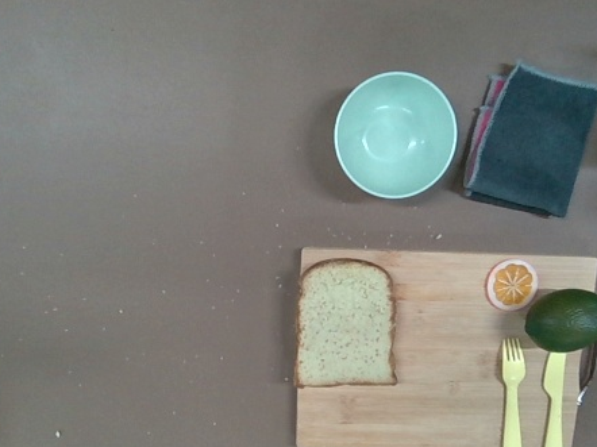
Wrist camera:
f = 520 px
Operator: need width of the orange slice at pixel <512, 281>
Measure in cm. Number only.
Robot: 5.7
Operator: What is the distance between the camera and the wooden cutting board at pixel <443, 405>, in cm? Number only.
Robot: 60.3
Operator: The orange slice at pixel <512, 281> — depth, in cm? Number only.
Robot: 57.1
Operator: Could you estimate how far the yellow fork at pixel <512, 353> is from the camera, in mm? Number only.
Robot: 583
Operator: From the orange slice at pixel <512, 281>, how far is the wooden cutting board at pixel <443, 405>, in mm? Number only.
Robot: 162
